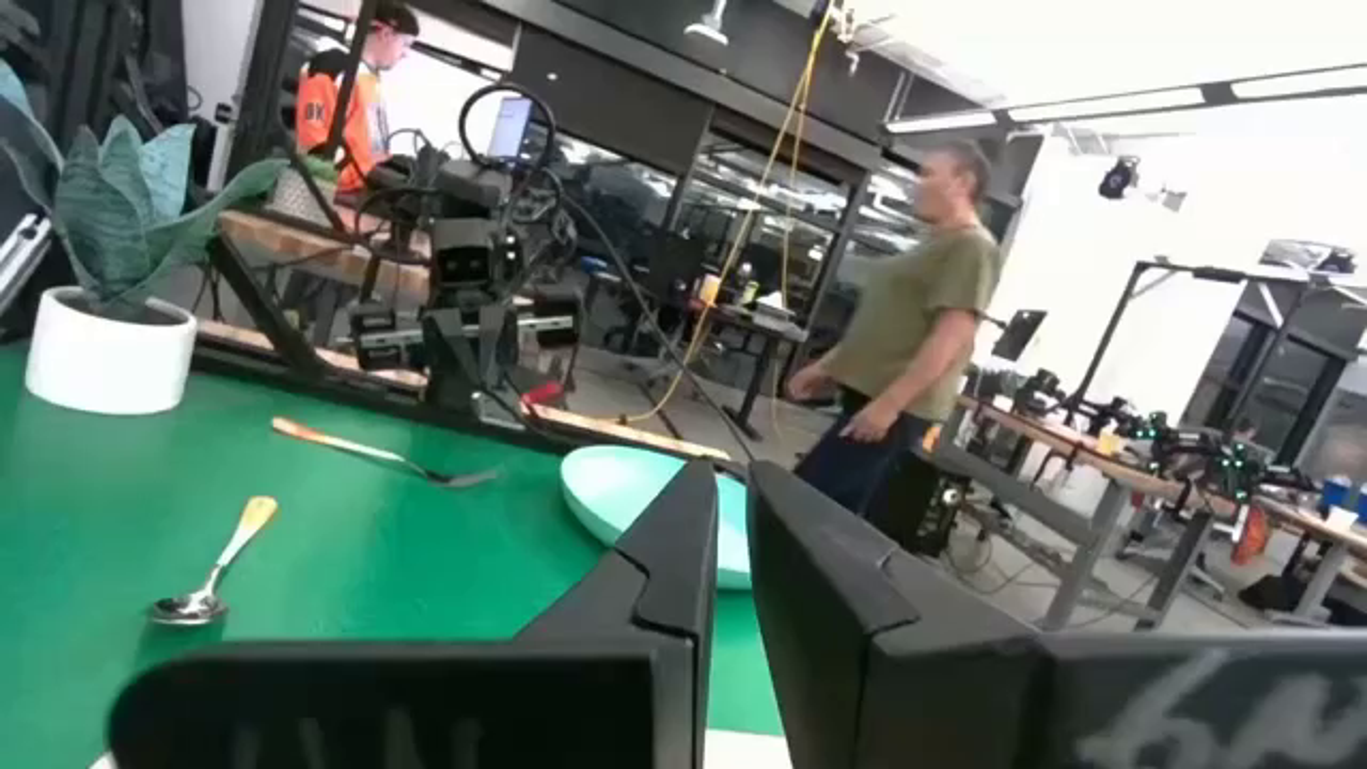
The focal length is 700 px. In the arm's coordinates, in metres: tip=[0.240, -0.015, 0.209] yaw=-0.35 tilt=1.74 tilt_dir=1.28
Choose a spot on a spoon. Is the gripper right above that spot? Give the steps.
Spoon: at (193, 609)
Where the gripper would land: below the picture
Gap right in the picture ≈ -0.188 m
Gap up in the picture ≈ 0.206 m
Picture right, in the arm's axes = (cos(yaw), sin(yaw)) = (cos(-0.35), sin(-0.35)) = (0.939, -0.343)
Picture up, in the arm's axes = (-sin(yaw), cos(yaw)) = (0.343, 0.939)
Move = gap right × picture right + gap up × picture up = -0.188 × (0.939, -0.343) + 0.206 × (0.343, 0.939) = (-0.106, 0.258) m
Goal = tip + move = (0.240, -0.015) + (-0.106, 0.258) = (0.134, 0.243) m
Length of the move = √((-0.106)² + 0.258²) = 0.279 m
Lined up (within 0.02 m)? 0.279 ≥ 0.02, so no
